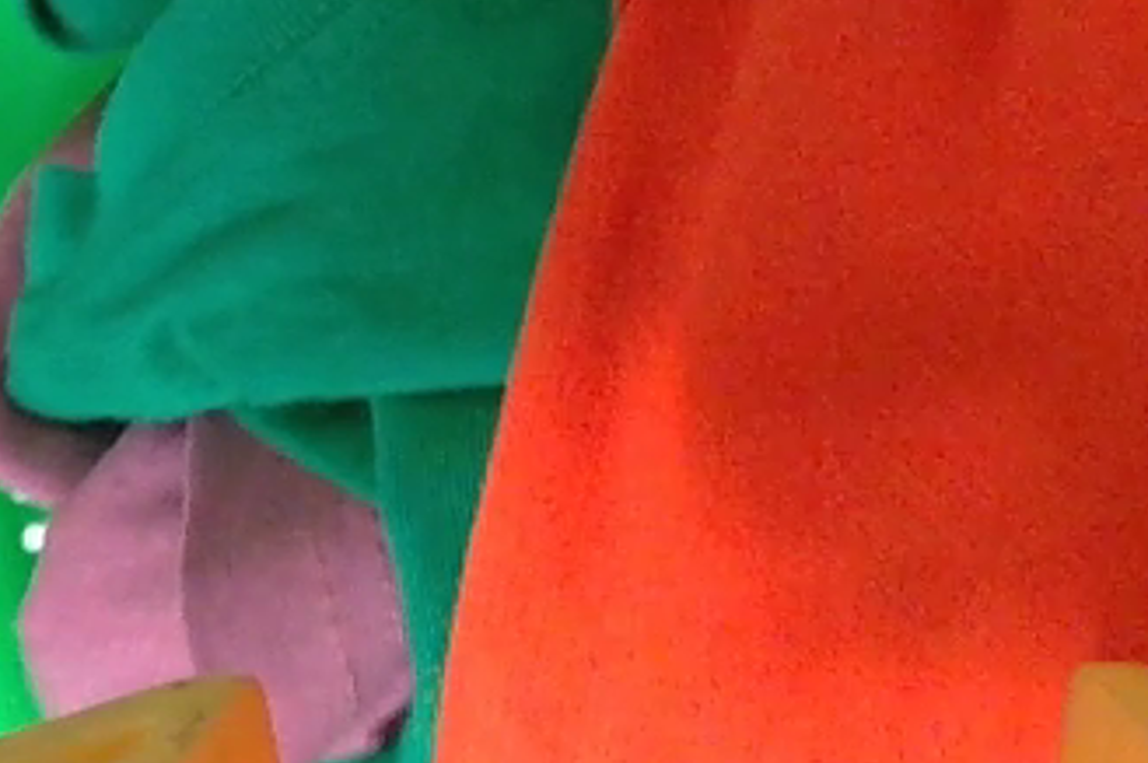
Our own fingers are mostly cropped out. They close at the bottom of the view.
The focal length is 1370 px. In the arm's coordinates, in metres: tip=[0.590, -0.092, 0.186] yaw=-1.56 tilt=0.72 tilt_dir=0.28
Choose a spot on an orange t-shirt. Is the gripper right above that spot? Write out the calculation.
Orange t-shirt: pixel (1027, 183)
Spot straight below the gripper: (721, 702)
Error right in the image ≈ 0.027 m
Error up in the image ≈ 0.043 m
Image right, in the arm's axes = (cos(yaw), sin(yaw)) = (cos(-1.56), sin(-1.56)) = (0.011, -1.000)
Image up, in the arm's axes = (-sin(yaw), cos(yaw)) = (1.000, 0.011)
Move = error right × image right + error up × image up = 0.027 × (0.011, -1.000) + 0.043 × (1.000, 0.011) = (0.043, -0.027) m
Target = tip + move = (0.590, -0.092) + (0.043, -0.027) = (0.633, -0.119) m
Length of the move = √(0.043² + (-0.027)²) = 0.051 m
Lined up (within 0.02 m)? 0.051 ≥ 0.02, so no
